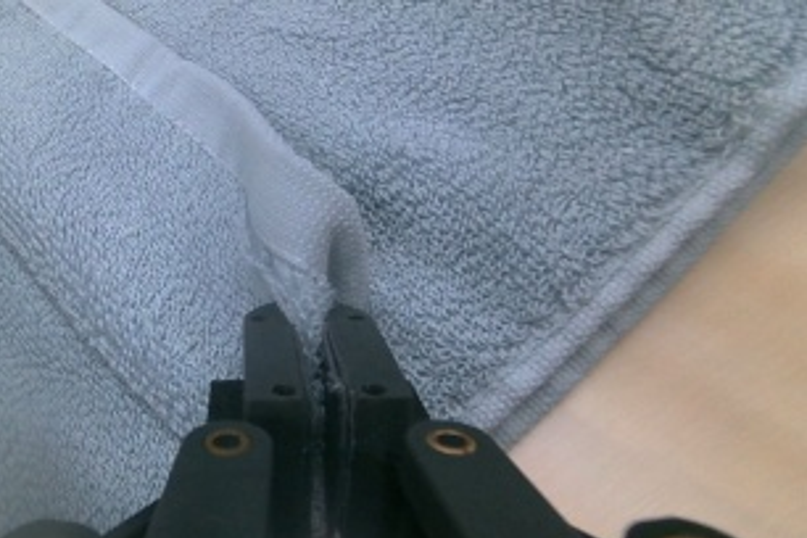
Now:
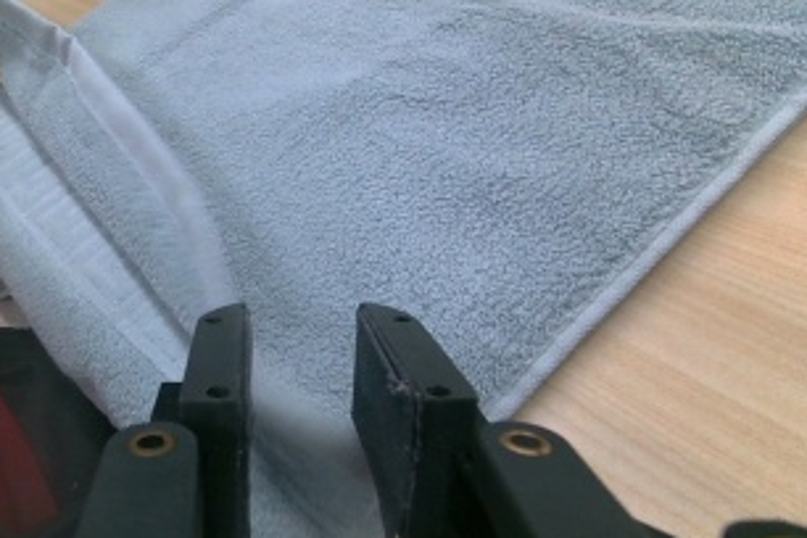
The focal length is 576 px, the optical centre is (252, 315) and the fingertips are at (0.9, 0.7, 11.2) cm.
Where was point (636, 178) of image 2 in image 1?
[586, 183]
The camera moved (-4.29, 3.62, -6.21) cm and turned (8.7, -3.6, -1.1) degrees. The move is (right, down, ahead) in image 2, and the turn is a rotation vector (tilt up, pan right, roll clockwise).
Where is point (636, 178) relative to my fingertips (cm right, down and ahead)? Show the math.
In image 1: (586, 183)
Lens distortion: small
With the camera's turn undone = (586, 183) rotated by (-8.7, 3.6, 1.1) degrees = (630, 276)
Parallax in y = 276 - 178 = 98 px
Pixels from centre = 276 - 315 = -39 px
Depth = (focal length * move down - pixels from centre * move ahead) / parallax = (576 * 3.62 - (-39) * (-6.21)) / 98 = (2085.12 - 242.19) / 98 = 1842.93 / 98 = 18.8 cm
Right of the camera ≈ 12.7 cm
Down from the camera ≈ -4.6 cm
Offset = (right, down, depth) - fingertips = (12.7, -4.6, 18.8) - (0.9, 0.7, 11.2) = (11.8, -5.3, 7.6) cm
Between the fingers? no
